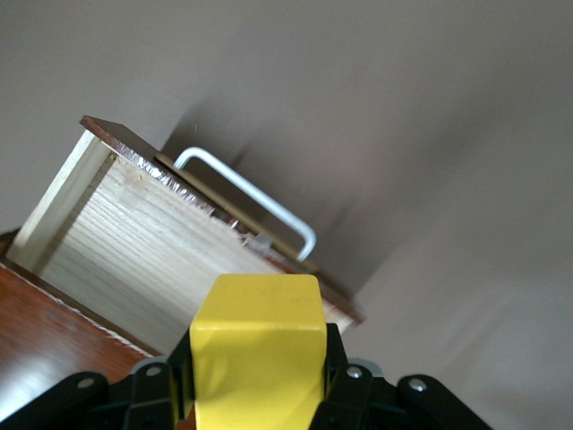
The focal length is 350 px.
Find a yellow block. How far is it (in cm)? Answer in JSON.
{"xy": [257, 331], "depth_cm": 12.9}
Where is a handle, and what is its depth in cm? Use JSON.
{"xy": [271, 205], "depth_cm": 35.9}
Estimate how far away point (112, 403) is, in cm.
10.6
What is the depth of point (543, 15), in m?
0.45
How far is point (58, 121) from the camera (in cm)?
48.5
